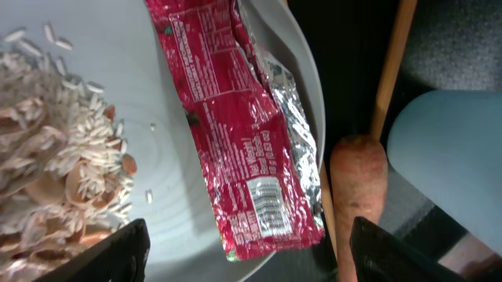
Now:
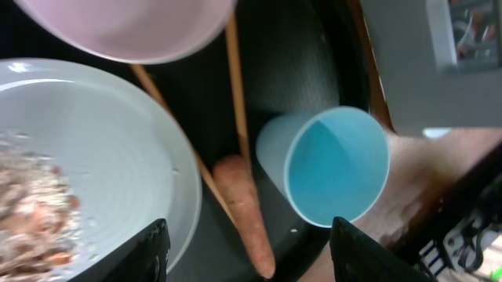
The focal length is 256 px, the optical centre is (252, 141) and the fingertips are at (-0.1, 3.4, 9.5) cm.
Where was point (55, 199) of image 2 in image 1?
[104, 158]
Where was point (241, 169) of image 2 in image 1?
[383, 162]
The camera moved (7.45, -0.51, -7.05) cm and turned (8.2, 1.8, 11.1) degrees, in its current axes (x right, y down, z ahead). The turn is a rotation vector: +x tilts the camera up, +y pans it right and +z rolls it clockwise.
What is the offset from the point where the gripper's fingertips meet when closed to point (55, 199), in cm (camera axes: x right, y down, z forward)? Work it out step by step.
In image 1: (104, 158)
Lens distortion: small
Without the rotation = (104, 158) rotated by (-8.2, -1.8, -11.1) degrees = (99, 227)
Disparity in x = 99 - 55 = 44 px
Pixels from centre = 99 - 252 = -153 px
Depth = (focal length * move right - pixels from centre * move ahead) / disparity = (256 * 7.45 - (-153) * (-7.05)) / 44 = (1907.2 - 1078.65) / 44 = 828.55 / 44 = 18.8 cm
Right of the camera ≈ -14.7 cm
Down from the camera ≈ 4.3 cm
Offset = (right, down, depth) - fingertips = (-14.7, 4.3, 18.8) - (-0.1, 3.4, 9.5) = (-14.6, 0.9, 9.3) cm
Between the fingers? no
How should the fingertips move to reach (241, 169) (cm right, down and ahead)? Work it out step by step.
In image 1: (383, 162)
Lens distortion: small
Without the rotation = (383, 162) rotated by (-8.2, -1.8, -11.1) degrees = (380, 174)
Disparity in x = 380 - 241 = 139 px
Pixels from centre = 380 - 252 = 128 px
Depth = (focal length * move right - pixels from centre * move ahead) / disparity = (256 * 7.45 - 128 * (-7.05)) / 139 = (1907.2 - (-902.4)) / 139 = 2809.6 / 139 = 20.2 cm
Right of the camera = (x - centre x) * depth / focal length = (241 - 252) * 20.2 / 256 = -0.9 cm
Down from the camera = (y - centre y) * depth / focal length = (169 - 141) * 20.2 / 256 = 2.2 cm
Offset = (right, down, depth) - fingertips = (-0.9, 2.2, 20.2) - (-0.1, 3.4, 9.5) = (-0.8, -1.2, 10.7) cm
Between the fingers? no
